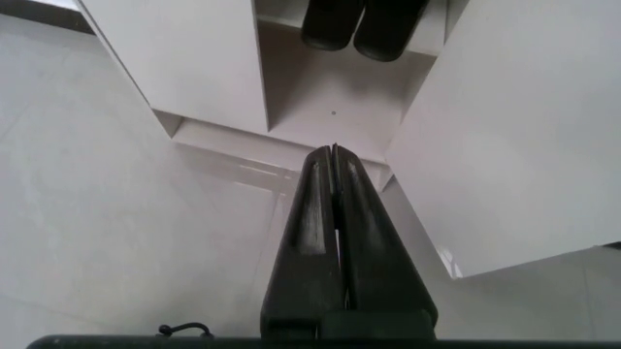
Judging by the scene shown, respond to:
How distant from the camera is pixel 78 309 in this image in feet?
2.21

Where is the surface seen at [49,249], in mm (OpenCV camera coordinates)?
(-582, 173, 712)

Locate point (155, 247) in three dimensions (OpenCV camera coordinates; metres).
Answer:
(-0.344, 0.168, 0.713)

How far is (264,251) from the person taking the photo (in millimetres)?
712

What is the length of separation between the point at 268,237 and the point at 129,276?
311 mm

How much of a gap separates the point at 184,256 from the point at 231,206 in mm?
148

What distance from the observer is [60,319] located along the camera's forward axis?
0.67 metres

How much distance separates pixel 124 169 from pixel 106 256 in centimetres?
20.6

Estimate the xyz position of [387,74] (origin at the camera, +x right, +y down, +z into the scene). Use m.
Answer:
(0.171, -0.216, 0.705)

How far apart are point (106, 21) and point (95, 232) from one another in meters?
0.48

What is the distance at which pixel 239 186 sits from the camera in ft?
2.50

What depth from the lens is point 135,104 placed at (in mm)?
847

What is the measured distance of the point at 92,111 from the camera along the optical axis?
839mm

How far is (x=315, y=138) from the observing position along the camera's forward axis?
2.123 feet

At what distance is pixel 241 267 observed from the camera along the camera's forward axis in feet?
2.29

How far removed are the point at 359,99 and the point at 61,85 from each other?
31.80 inches

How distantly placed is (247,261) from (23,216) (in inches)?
20.98

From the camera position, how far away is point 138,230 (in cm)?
72.5
